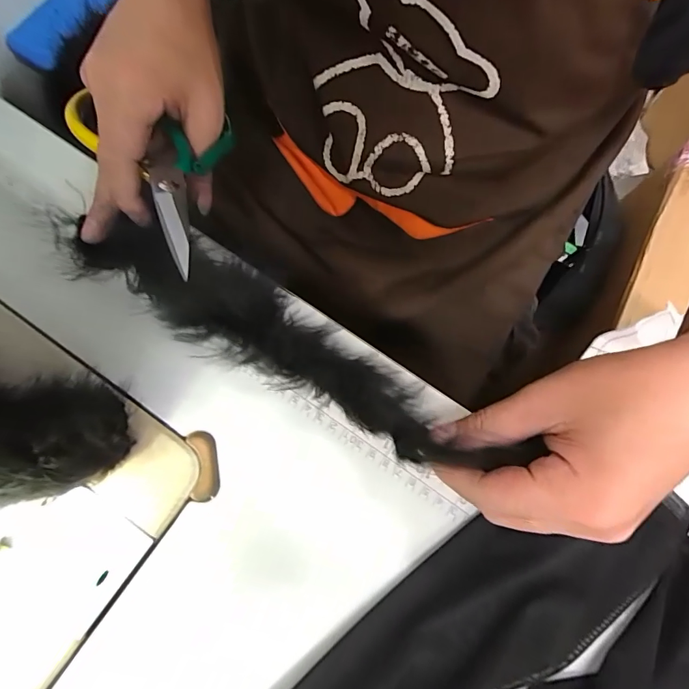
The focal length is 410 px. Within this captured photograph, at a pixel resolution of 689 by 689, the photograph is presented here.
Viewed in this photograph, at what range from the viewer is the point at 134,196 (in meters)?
0.263

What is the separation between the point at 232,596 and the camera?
0.248 meters

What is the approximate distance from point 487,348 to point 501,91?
0.253m

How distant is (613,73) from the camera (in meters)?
0.234

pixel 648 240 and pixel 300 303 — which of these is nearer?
pixel 300 303

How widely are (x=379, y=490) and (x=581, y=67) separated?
267 mm

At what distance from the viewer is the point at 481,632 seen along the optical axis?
226 millimetres

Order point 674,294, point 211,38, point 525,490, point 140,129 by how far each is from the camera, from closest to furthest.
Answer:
point 525,490, point 140,129, point 211,38, point 674,294

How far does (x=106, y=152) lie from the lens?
0.822ft

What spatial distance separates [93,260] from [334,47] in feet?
0.771

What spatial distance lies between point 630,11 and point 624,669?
335 mm

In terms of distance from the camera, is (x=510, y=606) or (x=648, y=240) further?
(x=648, y=240)

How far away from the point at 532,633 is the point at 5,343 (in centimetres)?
36.1

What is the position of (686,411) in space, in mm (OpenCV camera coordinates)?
(146, 29, 176)

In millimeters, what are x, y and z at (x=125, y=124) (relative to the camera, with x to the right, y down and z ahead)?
(-129, -130, 242)

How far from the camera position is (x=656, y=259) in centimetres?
45.4

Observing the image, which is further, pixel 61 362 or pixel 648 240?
pixel 648 240

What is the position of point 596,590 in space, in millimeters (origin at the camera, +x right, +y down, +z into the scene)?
(143, 140, 234)

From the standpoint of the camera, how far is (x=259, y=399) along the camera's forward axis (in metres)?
0.264

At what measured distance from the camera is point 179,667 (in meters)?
0.239

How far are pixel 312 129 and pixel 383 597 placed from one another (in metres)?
0.363

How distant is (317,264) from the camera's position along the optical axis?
41.6 centimetres

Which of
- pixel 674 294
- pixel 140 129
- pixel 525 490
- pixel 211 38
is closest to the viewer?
pixel 525 490
